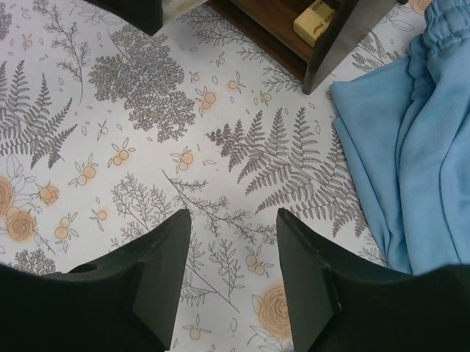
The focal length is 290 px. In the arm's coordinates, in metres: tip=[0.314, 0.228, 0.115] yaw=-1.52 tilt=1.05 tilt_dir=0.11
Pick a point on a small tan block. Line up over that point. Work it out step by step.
Small tan block: pixel (314, 20)
Where the gripper would land: (245, 222)
Gap right in the picture ≈ 0.055 m
Gap up in the picture ≈ 0.139 m
Picture right, in the arm's axes = (cos(yaw), sin(yaw)) = (cos(-1.52), sin(-1.52)) = (0.051, -0.999)
Picture up, in the arm's axes = (-sin(yaw), cos(yaw)) = (0.999, 0.051)
Move = gap right × picture right + gap up × picture up = 0.055 × (0.051, -0.999) + 0.139 × (0.999, 0.051) = (0.142, -0.048) m
Goal = tip + move = (0.314, 0.228) + (0.142, -0.048) = (0.456, 0.180) m
Distance to move = √(0.142² + (-0.048)²) = 0.150 m
Already lined up (within 0.02 m)? 0.150 ≥ 0.02, so no
